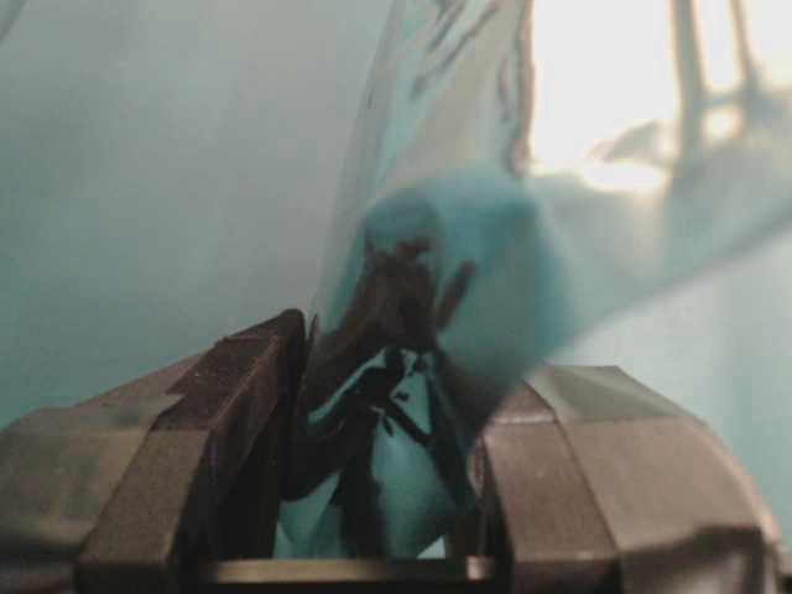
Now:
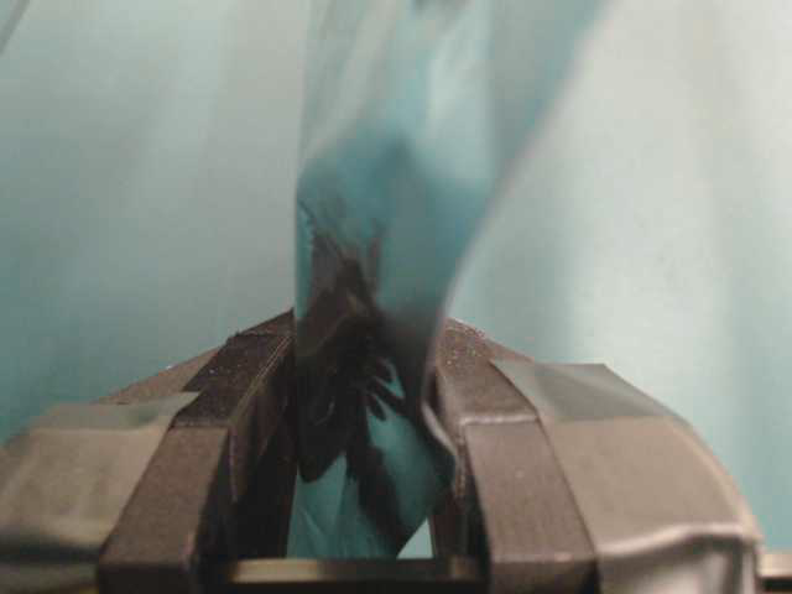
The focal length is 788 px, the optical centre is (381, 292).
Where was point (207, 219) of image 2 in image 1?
[245, 296]
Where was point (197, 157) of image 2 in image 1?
[239, 233]
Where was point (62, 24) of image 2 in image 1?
[117, 88]
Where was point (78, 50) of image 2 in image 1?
[131, 115]
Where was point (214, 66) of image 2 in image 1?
[262, 145]
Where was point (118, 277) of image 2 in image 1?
[154, 345]
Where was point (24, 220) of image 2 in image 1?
[65, 278]
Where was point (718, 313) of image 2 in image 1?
[727, 437]
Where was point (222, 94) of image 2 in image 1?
[267, 174]
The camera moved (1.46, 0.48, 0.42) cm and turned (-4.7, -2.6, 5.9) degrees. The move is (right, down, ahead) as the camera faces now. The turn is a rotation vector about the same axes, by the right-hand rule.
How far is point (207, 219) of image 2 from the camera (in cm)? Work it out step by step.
Match in image 1: (245, 296)
Lens distortion: small
With the camera's turn undone = (245, 296) rotated by (4.7, 2.6, -5.9) degrees = (279, 244)
Parallax in x = 279 - 207 = 72 px
Pixels from centre = 279 - 381 = -102 px
Depth = (focal length · move right - pixels from centre · move ahead) / parallax = (788 · 1.46 - (-102) · 0.42) / 72 = (1150.48 - (-42.84)) / 72 = 1193.32 / 72 = 16.6 cm
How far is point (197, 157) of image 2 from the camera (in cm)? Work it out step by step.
Match in image 1: (239, 233)
Lens distortion: small
With the camera's turn undone = (239, 233) rotated by (4.7, 2.6, -5.9) degrees = (266, 181)
Parallax in x = 266 - 197 = 69 px
Pixels from centre = 266 - 381 = -115 px
Depth = (focal length · move right - pixels from centre · move ahead) / parallax = (788 · 1.46 - (-115) · 0.42) / 69 = (1150.48 - (-48.3)) / 69 = 1198.78 / 69 = 17.4 cm
